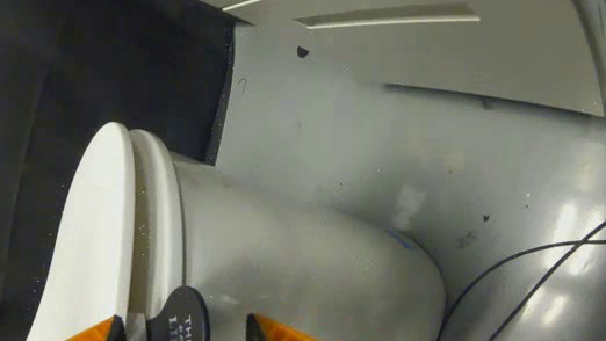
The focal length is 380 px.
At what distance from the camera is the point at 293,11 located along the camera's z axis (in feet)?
1.23

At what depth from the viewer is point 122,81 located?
3.099ft

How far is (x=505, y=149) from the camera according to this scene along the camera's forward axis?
1.676 feet

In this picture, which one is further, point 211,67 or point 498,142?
point 211,67

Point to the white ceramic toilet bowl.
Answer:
[308,287]

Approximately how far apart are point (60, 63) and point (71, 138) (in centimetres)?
24.5

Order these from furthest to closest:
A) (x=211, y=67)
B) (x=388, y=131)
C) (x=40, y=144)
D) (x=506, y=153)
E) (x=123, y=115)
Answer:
(x=211, y=67) > (x=123, y=115) > (x=40, y=144) > (x=388, y=131) > (x=506, y=153)

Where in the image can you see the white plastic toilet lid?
[98, 240]

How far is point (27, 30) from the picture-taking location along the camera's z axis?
2.468 ft

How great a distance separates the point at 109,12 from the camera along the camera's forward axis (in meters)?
0.90

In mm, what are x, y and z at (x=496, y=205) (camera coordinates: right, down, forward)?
(289, 58, 505)

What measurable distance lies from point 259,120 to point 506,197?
2.139 ft

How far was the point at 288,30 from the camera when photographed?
44.7cm

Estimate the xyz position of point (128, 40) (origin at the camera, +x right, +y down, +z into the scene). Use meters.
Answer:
(-0.478, -0.437, 0.944)

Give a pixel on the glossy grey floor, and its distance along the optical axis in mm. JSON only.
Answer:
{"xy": [468, 180], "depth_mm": 548}

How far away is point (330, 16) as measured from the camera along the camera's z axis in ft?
1.24

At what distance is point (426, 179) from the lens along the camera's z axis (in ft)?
1.97

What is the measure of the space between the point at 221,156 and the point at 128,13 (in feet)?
1.84

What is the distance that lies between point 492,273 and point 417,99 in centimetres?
35.0

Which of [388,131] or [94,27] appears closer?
[388,131]
